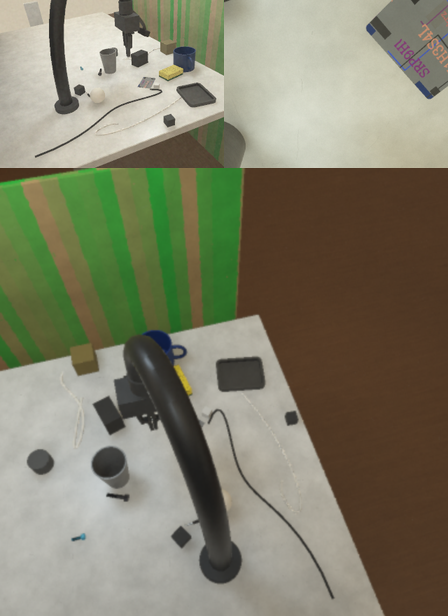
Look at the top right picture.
The camera is separated from the point at (409, 140) by 0.210 metres.
Seen from the camera, the point at (444, 28) lies at a depth of 0.174 metres.
Along the camera's viewing axis, the card at (426, 36) is 0.175 metres out.
For the point at (310, 123) versus the point at (257, 39), the deeper object is the point at (310, 123).
The Euclidean distance from the card at (426, 36) to the point at (310, 123) measures 0.118 metres.
From the lens, the point at (440, 53) is about 0.181 metres away.
The range from the camera to the point at (231, 76) is 0.177 metres.
A string stretched from the point at (440, 53) to the point at (243, 146) would measure 0.188 metres.
